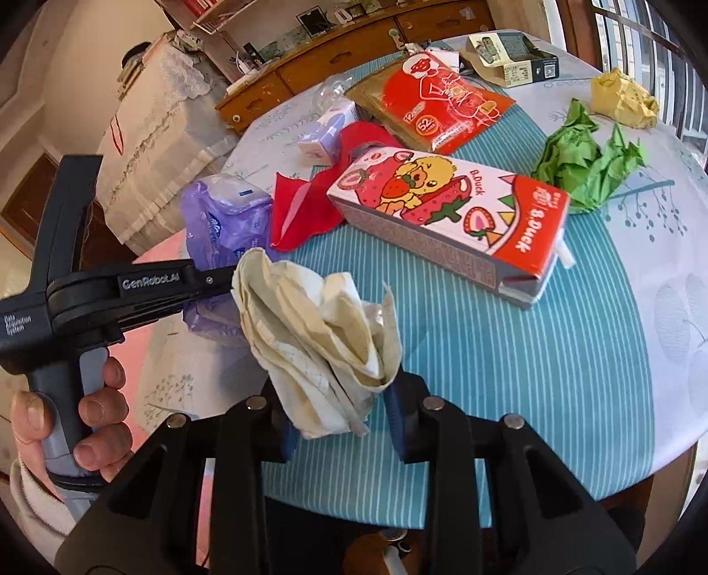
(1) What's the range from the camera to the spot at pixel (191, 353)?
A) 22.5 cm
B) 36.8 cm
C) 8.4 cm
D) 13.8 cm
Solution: A) 22.5 cm
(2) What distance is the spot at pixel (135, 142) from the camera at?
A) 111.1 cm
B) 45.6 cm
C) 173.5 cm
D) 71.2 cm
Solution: A) 111.1 cm
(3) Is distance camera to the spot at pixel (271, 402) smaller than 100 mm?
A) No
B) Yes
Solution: B) Yes
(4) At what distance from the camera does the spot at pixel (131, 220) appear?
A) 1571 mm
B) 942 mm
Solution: A) 1571 mm
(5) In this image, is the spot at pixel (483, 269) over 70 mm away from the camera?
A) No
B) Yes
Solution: B) Yes
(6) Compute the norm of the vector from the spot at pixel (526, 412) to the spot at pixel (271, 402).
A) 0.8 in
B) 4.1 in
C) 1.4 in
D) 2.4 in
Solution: B) 4.1 in
